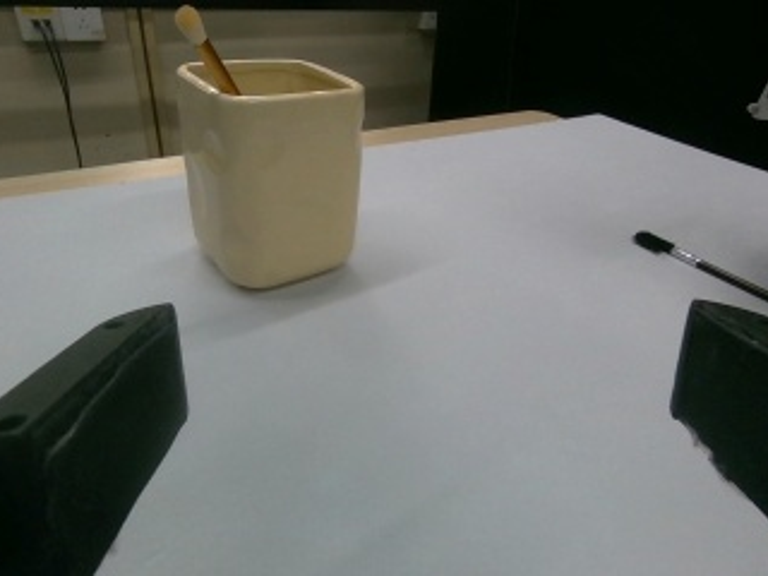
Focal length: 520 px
Suppose the camera sits at the origin with axes x right, y down, z forward. Where, in cm, is the cream square cup? Answer: (-5.1, -5.9, 25.8)
